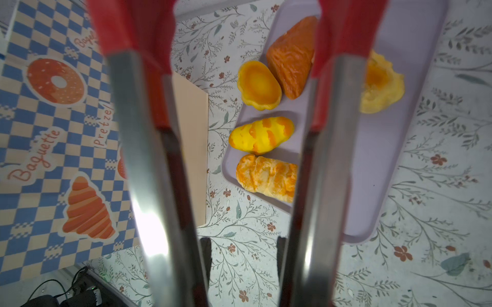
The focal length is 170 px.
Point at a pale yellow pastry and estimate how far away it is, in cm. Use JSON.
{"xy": [267, 176], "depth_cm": 27.4}
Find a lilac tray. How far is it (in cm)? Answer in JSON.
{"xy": [410, 27], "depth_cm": 26.7}
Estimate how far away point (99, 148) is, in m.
0.20
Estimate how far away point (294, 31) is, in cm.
31.0
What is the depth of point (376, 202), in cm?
24.7
